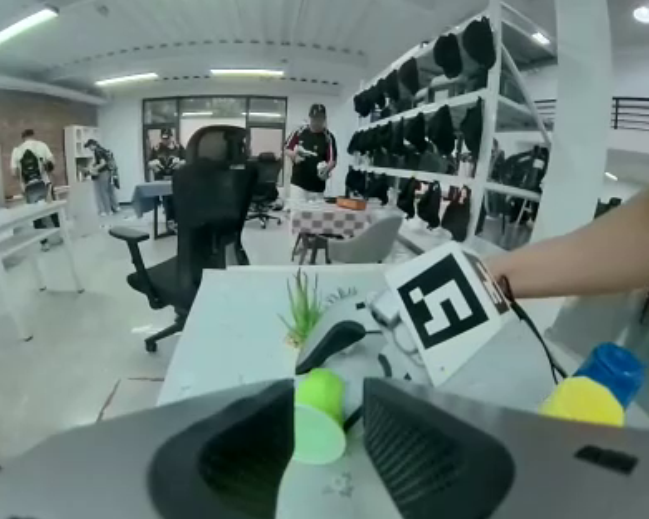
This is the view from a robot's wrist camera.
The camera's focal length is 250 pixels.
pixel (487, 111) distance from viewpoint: 35 in.
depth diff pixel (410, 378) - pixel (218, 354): -5 in.
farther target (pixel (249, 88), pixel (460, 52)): Pixel (249, 88).
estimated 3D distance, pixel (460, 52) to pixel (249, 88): 187 in.
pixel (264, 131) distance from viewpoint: 191 in.
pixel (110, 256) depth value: 95 in.
